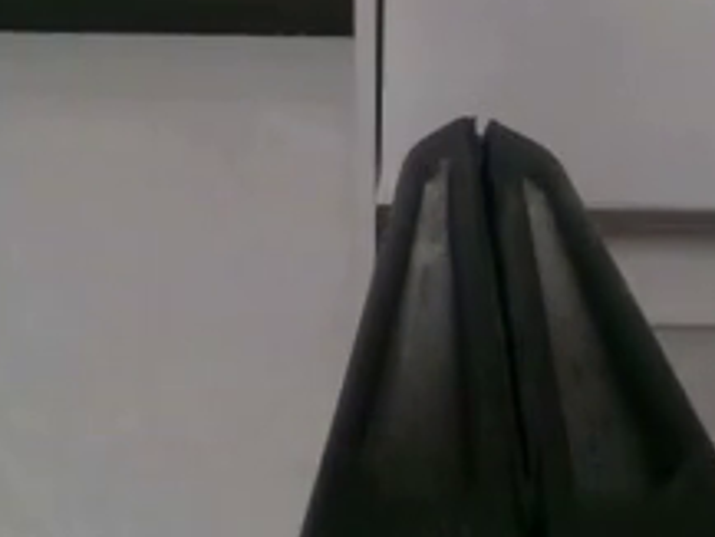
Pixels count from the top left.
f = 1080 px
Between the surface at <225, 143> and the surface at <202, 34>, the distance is 0.087 metres.
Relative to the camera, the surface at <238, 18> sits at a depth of 0.675 metres.
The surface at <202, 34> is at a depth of 0.686 metres.
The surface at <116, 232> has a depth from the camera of 0.616 metres.
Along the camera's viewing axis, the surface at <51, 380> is 0.570 metres out.
